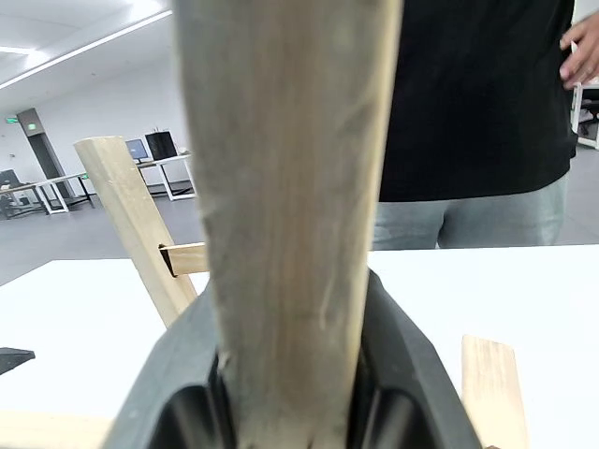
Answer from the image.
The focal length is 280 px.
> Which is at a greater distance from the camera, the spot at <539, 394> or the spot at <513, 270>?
The spot at <513, 270>, it's more distant.
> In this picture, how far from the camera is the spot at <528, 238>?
About 478 mm from the camera.
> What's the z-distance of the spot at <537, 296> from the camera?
Close to 300 mm.
